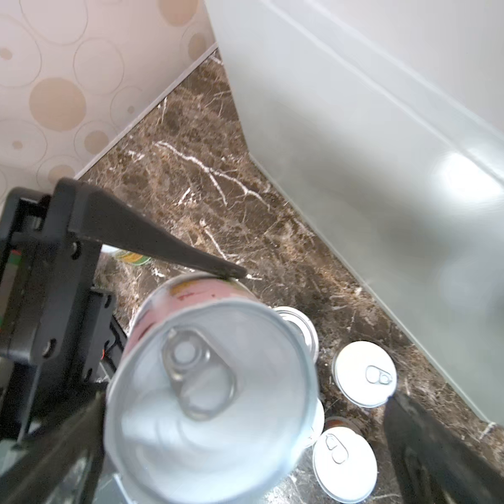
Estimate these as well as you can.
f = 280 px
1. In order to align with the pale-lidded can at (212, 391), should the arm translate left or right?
left
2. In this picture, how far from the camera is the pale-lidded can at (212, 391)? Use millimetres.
99
